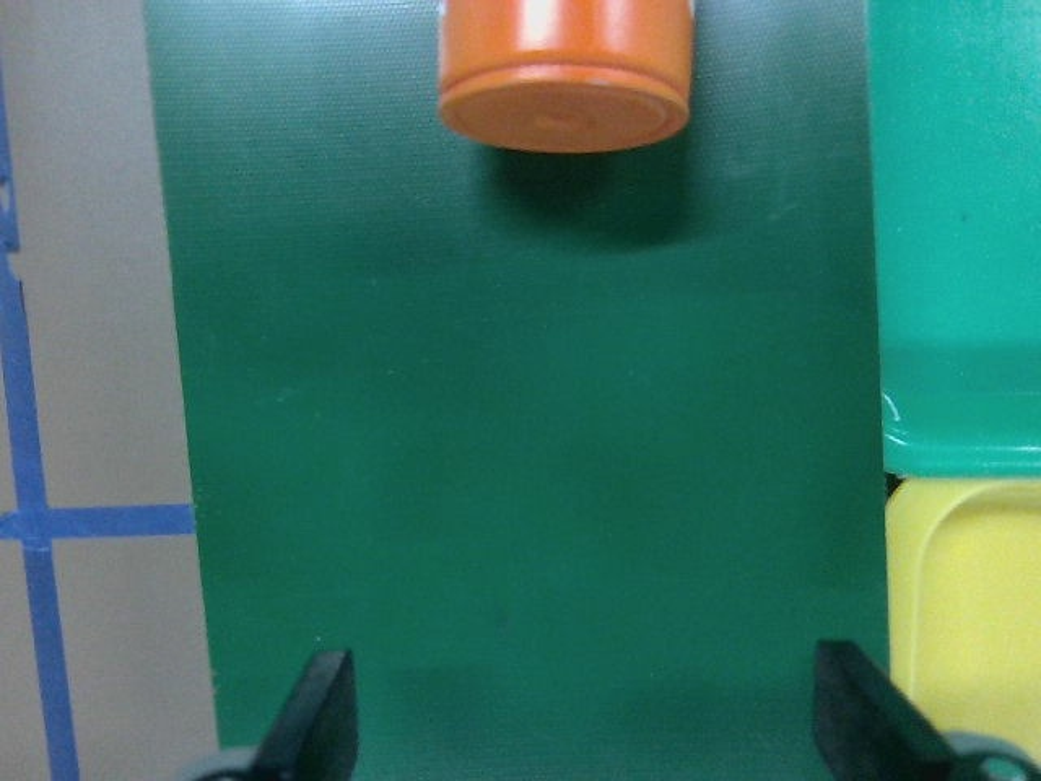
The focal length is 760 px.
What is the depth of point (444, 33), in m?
0.127
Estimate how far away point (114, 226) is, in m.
0.236
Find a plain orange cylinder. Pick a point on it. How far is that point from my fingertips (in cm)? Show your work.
Where the fingertips would meet: pixel (579, 663), depth ≈ 16.0 cm
Plain orange cylinder: pixel (540, 74), depth ≈ 12.1 cm
Forward = object depth − fingertip depth = 12.1 − 16.0 = -3.9 cm
Right of the fingertips ≈ -0.9 cm
Down from the fingertips ≈ -10.8 cm
Total distance = √(forward² + right² + down²) = √((-3.9)² + (-0.9)² + (-10.8)²) = 11.5 cm
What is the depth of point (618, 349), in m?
0.160
